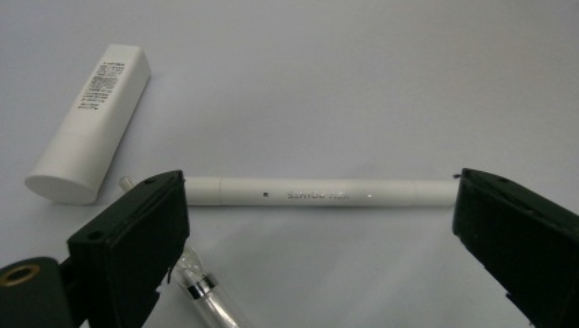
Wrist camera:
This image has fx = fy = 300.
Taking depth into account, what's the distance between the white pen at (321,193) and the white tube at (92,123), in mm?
109 mm
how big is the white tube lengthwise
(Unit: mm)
88 mm
